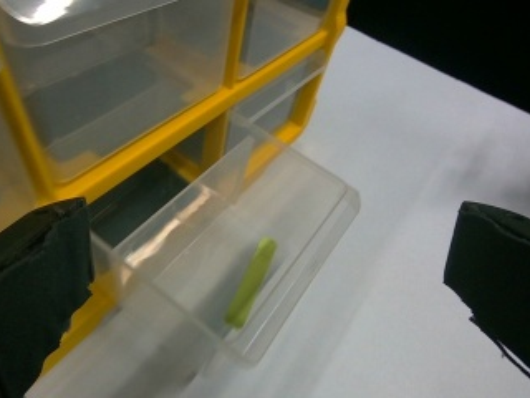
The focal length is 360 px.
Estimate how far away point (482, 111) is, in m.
0.46
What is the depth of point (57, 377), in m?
0.21
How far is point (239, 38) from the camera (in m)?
0.19
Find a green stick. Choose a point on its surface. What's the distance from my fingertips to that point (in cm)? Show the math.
Where the fingertips would meet: pixel (267, 219), depth ~ 11.2 cm
Green stick: pixel (252, 279), depth ~ 23.4 cm
Ahead = object depth - fingertip depth = 23.4 - 11.2 = 12.2 cm
Right of the fingertips ~ 0.2 cm
Down from the fingertips ~ 4.6 cm
Straight-line distance = sqrt(ahead**2 + right**2 + down**2) = sqrt(12.2**2 + 0.2**2 + 4.6**2) = 13.0 cm
